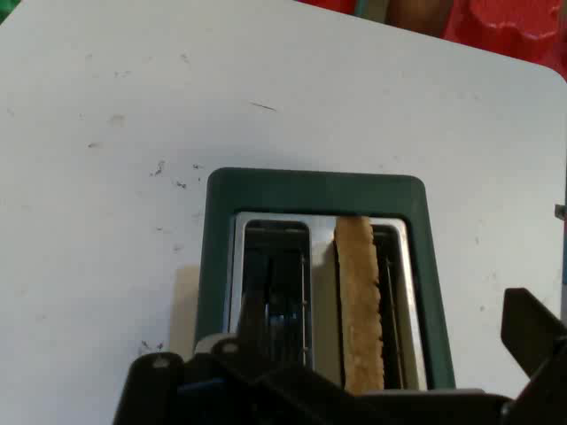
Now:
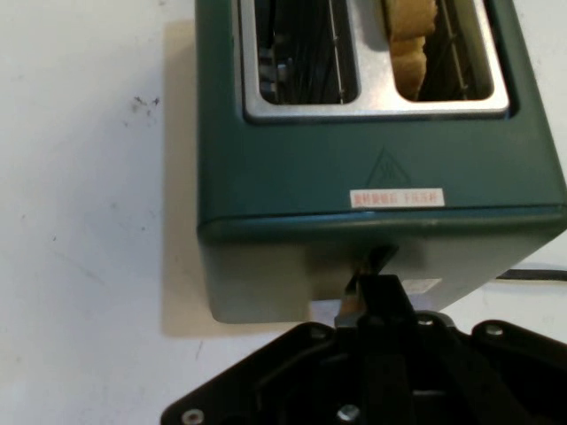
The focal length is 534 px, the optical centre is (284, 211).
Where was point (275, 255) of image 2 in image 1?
out of view
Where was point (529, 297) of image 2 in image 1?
out of view
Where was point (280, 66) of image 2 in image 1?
[272, 326]
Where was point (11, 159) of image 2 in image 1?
[26, 399]
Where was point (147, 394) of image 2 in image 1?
out of view
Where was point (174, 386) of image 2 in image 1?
out of view
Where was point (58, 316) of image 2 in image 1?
out of view
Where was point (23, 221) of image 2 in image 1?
out of view
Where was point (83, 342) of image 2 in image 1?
out of view
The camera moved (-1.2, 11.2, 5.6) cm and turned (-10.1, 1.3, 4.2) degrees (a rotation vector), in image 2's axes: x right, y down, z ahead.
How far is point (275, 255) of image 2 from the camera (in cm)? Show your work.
Match in image 1: out of view, so can't triangulate
Depth by eye ≈ 18.5 cm
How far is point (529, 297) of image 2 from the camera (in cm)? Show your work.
Match in image 1: out of view, so can't triangulate
Depth by eye ≈ 33.7 cm
